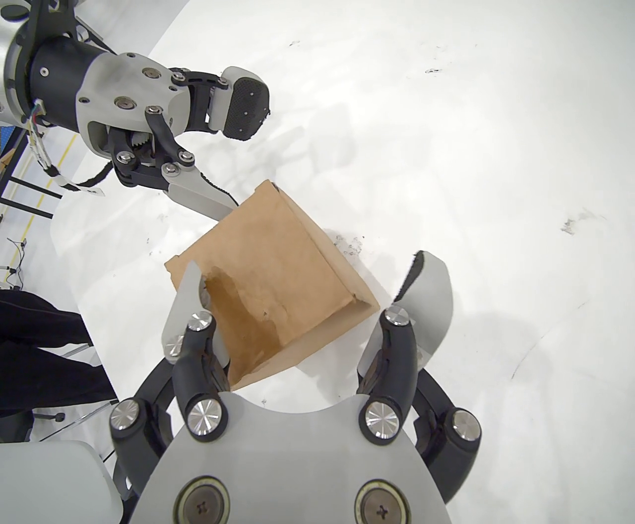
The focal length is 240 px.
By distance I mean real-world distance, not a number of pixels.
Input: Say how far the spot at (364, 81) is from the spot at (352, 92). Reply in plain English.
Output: Somewhere around 15 mm.
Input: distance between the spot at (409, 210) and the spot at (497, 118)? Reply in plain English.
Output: Close to 94 mm.
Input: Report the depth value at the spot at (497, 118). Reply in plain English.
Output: About 160 mm.
